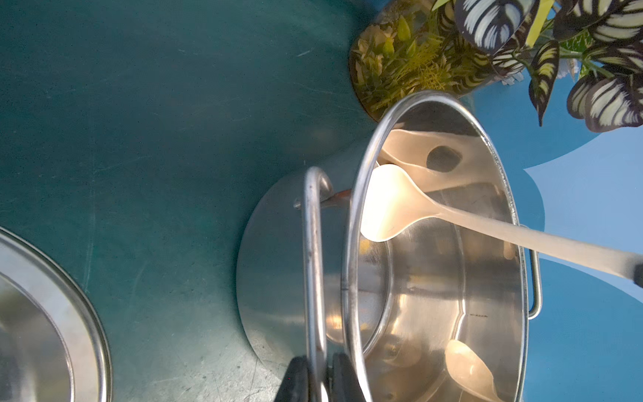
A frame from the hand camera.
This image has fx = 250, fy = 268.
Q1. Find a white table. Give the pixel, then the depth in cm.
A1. No white table in view

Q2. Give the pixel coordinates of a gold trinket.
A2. Gold trinket not visible

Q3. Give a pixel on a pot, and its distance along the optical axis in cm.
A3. (x=432, y=284), 32.1 cm

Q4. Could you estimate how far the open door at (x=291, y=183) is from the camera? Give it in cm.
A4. Can't see any open door

